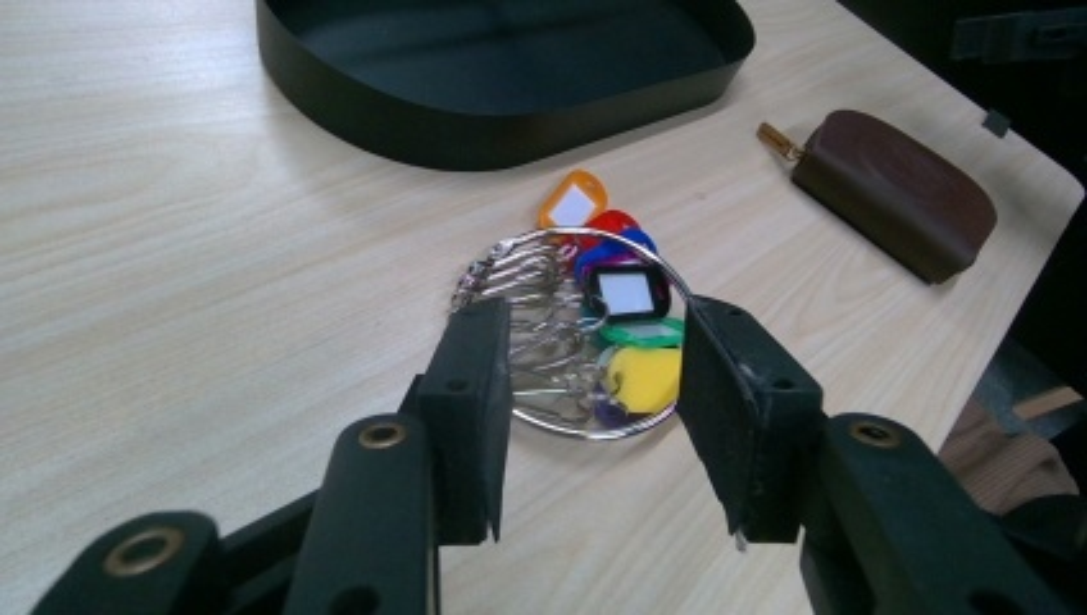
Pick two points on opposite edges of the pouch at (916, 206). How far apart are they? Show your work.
True span ≈ 10.1 cm
Endpoints: (818, 131), (977, 252)
Span in pixels = √((977 − 818)² + (252 − 131)²) = 200 px
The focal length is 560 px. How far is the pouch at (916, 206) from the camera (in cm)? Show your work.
Depth = focal length × true span ÷ span in pixels = 560 × 10.1 ÷ 200 = 28.3 cm
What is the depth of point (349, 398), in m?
0.164
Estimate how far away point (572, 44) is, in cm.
31.7
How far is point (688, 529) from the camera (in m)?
0.174
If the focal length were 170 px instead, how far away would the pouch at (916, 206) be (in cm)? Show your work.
Depth = focal length × true span ÷ span in pixels = 170 × 10.1 ÷ 200 = 8.6 cm
